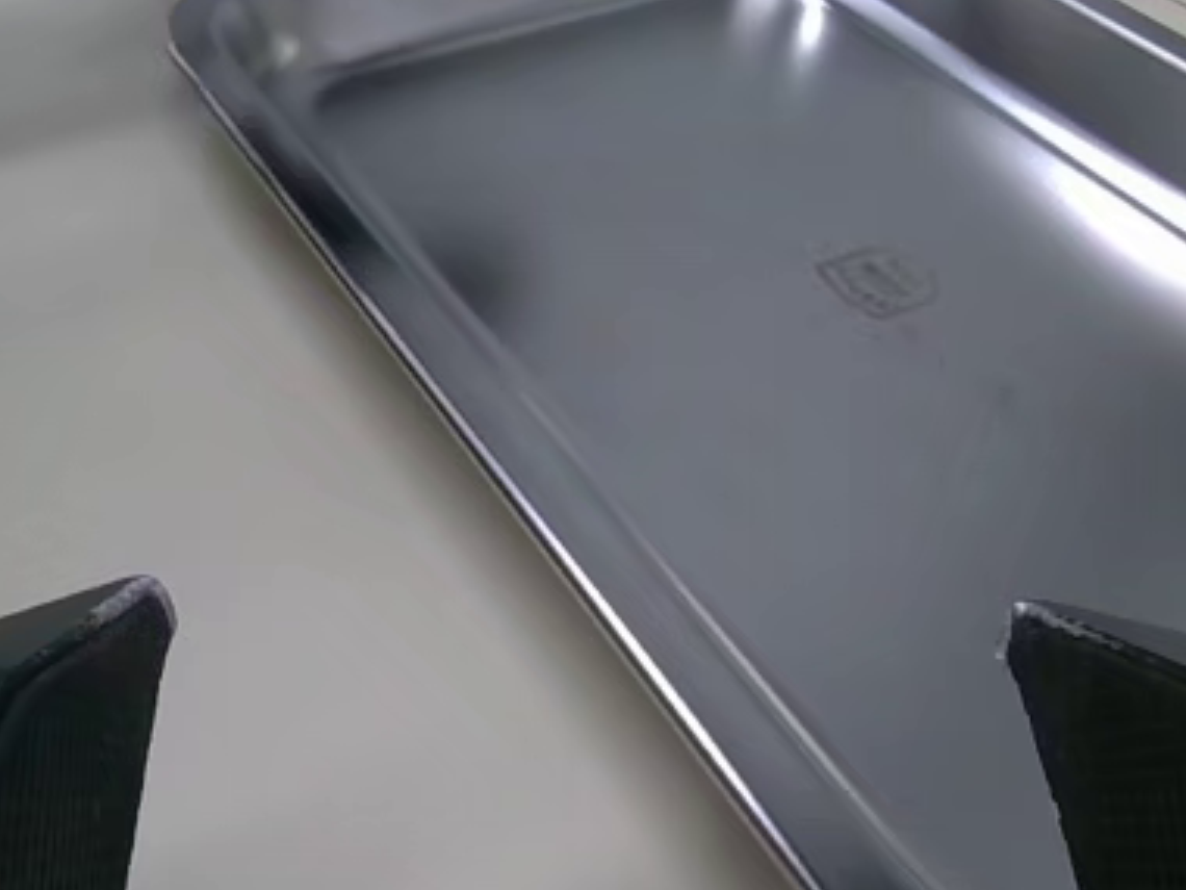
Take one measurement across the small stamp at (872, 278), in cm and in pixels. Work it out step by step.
Real size ≈ 2.1 cm
Opposite edges: (839, 256), (917, 308)
Apparent size = √((917 - 839)² + (308 - 256)²) = 94 px
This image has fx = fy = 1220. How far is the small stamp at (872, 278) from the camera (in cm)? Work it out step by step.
Depth = focal length × real size / apparent size = 1220 × 2.1 / 94 = 27.3 cm
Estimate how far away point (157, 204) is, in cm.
27.2
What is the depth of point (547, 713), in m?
0.187
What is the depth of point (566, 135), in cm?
29.0
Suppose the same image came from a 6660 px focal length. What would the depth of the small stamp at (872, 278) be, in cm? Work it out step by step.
Depth = focal length × real size / apparent size = 6660 × 2.1 / 94 = 148.8 cm
